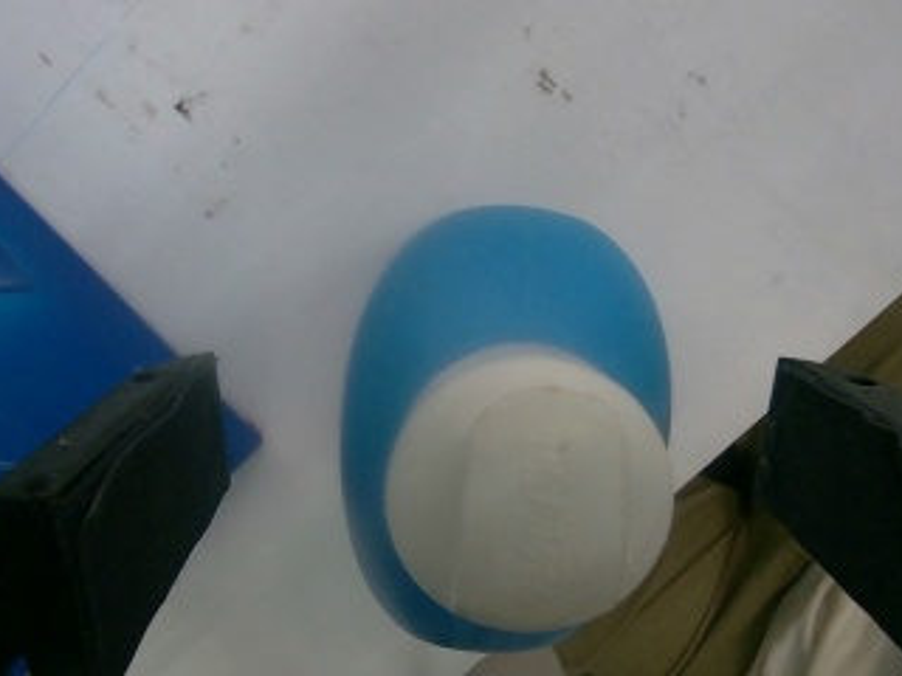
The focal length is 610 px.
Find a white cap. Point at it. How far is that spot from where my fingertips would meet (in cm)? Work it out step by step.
Where the fingertips would meet: pixel (481, 379), depth ≈ 11.4 cm
White cap: pixel (531, 474), depth ≈ 5.9 cm
Forward = object depth − fingertip depth = 5.9 − 11.4 = -5.5 cm
Right of the fingertips ≈ 0.0 cm
Down from the fingertips ≈ 0.6 cm
Total distance = √(forward² + right² + down²) = √((-5.5)² + 0.0² + 0.6²) = 5.5 cm
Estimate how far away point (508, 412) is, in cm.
6.0
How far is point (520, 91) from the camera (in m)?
0.241
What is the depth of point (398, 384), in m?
0.083
